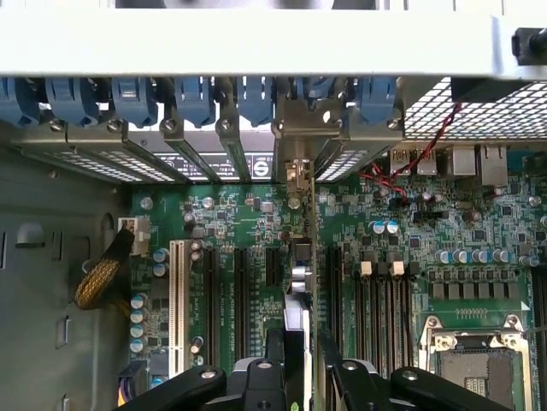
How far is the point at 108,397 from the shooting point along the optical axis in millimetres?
204

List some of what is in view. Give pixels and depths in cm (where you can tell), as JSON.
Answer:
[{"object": "gpu", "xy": [297, 291]}, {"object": "green motherboard", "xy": [247, 214], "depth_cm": 23.1}, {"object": "processor socket", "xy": [470, 360], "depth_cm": 22.4}]

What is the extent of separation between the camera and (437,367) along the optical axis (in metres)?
0.224

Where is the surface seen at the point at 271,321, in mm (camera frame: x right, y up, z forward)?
(-1, -75, 225)

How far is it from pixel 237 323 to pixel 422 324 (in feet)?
0.412

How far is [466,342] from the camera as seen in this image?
225 millimetres

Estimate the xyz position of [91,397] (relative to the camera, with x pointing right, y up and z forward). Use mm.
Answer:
(-102, -105, 186)

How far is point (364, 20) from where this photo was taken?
3.18 inches

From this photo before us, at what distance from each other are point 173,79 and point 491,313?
246 millimetres

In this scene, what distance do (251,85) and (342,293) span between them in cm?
16.3

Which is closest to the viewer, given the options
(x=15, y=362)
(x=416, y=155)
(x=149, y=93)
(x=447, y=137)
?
(x=149, y=93)

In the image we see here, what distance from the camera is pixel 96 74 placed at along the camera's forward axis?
0.260 feet

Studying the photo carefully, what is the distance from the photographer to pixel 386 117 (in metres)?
0.116

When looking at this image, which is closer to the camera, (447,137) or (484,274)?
(447,137)

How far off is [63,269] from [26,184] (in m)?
0.048

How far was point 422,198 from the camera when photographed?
0.225m

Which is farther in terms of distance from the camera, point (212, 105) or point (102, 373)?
point (102, 373)

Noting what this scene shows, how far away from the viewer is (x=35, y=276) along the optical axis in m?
0.145
